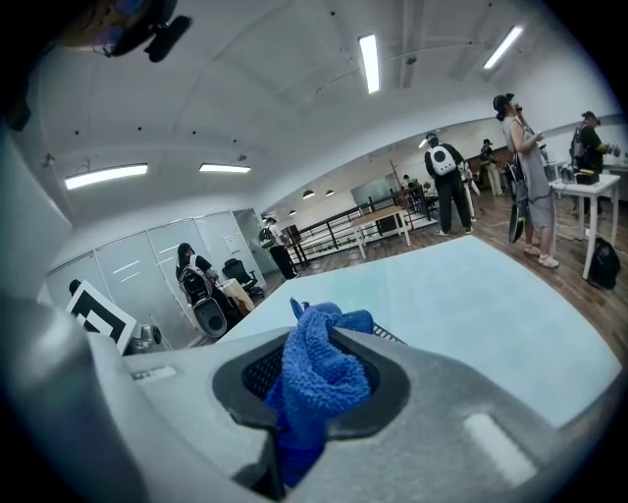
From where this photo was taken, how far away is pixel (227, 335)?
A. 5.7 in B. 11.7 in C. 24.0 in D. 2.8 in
C. 24.0 in
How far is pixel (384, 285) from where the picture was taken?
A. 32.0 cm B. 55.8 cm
B. 55.8 cm
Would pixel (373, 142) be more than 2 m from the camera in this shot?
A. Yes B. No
A. Yes
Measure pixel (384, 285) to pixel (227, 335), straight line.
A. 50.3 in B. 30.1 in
B. 30.1 in
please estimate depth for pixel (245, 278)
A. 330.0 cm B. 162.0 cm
A. 330.0 cm
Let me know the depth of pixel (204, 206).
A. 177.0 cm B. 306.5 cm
B. 306.5 cm
